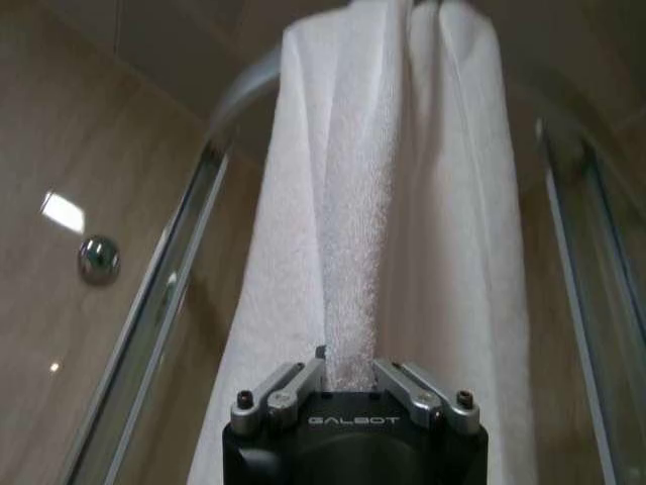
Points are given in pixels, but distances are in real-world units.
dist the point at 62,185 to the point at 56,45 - 31.6 cm.
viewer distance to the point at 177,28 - 88.3 cm.
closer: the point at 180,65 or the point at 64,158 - The point at 64,158.
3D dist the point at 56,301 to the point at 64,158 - 27.4 cm.
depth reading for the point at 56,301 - 74.2 cm.
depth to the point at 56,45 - 88.9 cm.
